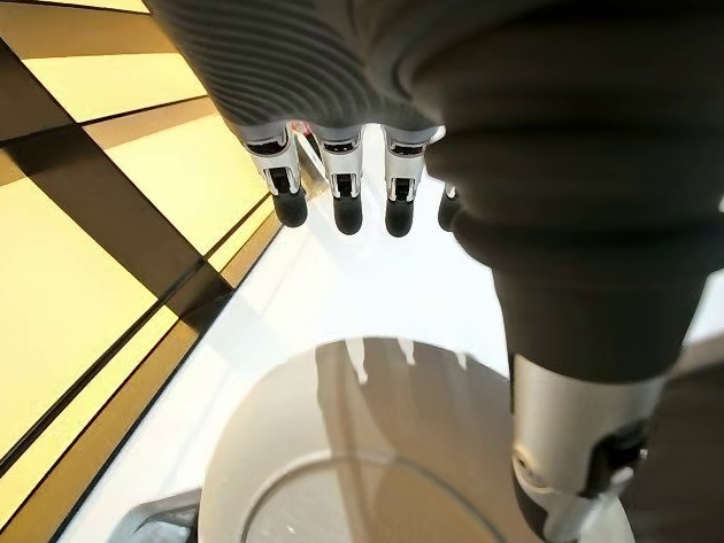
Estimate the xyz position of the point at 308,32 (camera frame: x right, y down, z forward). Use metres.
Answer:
(-0.009, -0.041, 0.065)

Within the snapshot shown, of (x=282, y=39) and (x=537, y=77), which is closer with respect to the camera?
(x=537, y=77)

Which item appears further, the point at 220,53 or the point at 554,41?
the point at 220,53

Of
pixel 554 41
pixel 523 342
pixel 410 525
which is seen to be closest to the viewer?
pixel 554 41

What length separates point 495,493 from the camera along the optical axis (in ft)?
0.499

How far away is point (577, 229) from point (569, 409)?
3.5 cm

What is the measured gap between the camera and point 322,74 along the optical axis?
0.076 metres

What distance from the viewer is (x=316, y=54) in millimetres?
70

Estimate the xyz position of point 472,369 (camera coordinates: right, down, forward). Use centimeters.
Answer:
(5.8, 5.1, 18.4)

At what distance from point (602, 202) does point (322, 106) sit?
6.5 centimetres

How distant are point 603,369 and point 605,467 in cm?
2.5

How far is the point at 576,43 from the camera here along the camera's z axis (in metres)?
0.044

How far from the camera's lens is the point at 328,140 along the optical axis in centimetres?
15.2

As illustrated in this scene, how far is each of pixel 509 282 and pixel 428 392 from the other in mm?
140

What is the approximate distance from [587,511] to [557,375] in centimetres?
3.9

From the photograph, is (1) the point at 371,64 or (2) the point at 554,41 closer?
(2) the point at 554,41

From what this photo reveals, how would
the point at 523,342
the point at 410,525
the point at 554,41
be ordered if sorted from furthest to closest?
the point at 410,525, the point at 523,342, the point at 554,41

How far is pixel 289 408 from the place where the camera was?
191mm

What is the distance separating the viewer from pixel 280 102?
0.295 ft

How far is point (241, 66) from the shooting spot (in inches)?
3.06

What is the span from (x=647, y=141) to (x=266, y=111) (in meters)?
0.082

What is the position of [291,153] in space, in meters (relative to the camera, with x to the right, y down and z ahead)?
(-0.028, -0.047, 0.147)

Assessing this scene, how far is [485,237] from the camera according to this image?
6.2cm
